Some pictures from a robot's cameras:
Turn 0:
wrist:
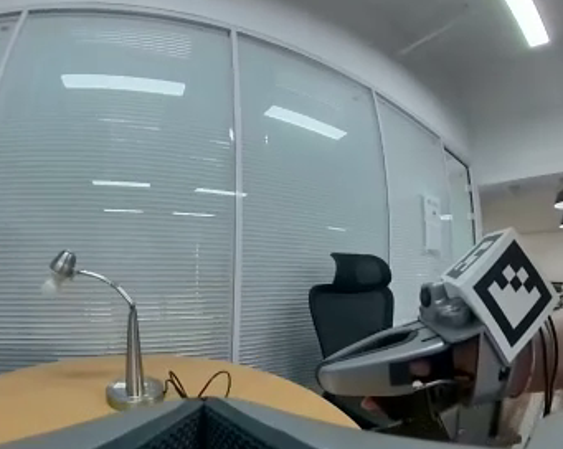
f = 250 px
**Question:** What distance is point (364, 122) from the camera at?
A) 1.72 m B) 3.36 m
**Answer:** A)

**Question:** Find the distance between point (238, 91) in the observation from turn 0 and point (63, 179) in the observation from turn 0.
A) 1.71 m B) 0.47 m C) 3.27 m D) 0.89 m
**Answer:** D)

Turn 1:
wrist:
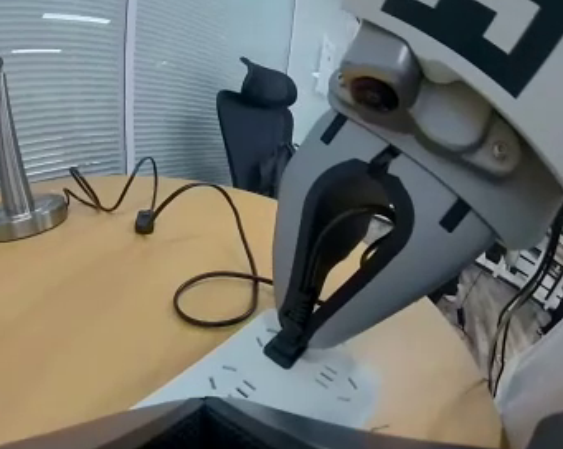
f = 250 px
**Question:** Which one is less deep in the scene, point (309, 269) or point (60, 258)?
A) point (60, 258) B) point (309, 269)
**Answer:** B)

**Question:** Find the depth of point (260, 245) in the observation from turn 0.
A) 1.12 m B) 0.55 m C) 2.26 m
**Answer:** A)

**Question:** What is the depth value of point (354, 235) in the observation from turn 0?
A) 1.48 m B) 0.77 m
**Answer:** A)

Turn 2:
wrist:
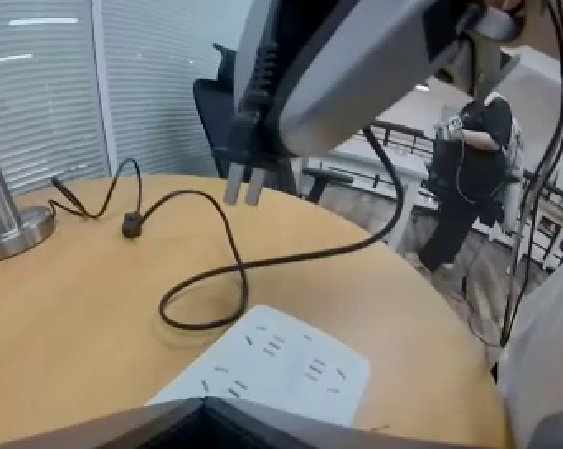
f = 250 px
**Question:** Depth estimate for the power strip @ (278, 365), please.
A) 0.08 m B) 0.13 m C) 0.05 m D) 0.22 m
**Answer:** B)

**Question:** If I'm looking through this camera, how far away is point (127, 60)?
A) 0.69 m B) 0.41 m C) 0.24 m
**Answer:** A)

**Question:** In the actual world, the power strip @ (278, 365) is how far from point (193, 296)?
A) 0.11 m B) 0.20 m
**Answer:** A)

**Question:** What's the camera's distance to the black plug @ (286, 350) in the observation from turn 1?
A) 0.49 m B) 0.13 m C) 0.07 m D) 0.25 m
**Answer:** B)

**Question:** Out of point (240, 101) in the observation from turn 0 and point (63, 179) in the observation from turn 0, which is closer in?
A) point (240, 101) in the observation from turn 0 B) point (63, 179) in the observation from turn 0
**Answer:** B)

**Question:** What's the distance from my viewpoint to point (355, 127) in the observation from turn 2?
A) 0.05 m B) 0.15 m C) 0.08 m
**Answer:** C)

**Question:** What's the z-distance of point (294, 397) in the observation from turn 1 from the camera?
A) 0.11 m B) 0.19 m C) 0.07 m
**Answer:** A)

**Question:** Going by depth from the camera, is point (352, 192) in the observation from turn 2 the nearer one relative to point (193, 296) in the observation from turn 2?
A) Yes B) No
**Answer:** B)

